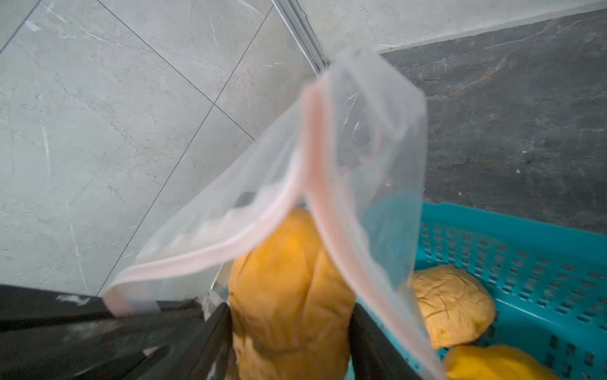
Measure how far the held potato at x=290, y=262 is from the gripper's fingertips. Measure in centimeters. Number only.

2.8

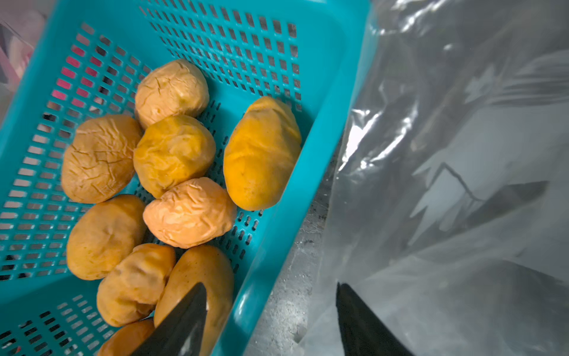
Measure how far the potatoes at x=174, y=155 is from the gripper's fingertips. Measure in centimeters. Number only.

13.7

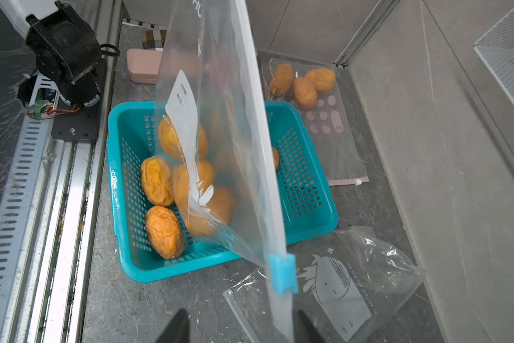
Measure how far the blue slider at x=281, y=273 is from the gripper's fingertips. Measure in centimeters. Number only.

3.6

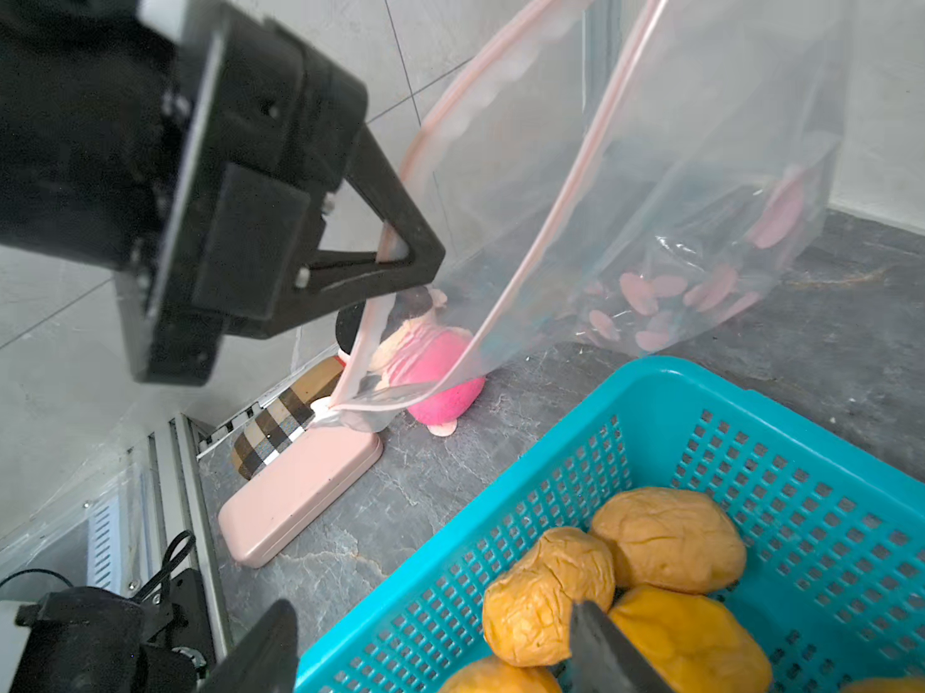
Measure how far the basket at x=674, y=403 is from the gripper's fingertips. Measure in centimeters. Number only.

23.2

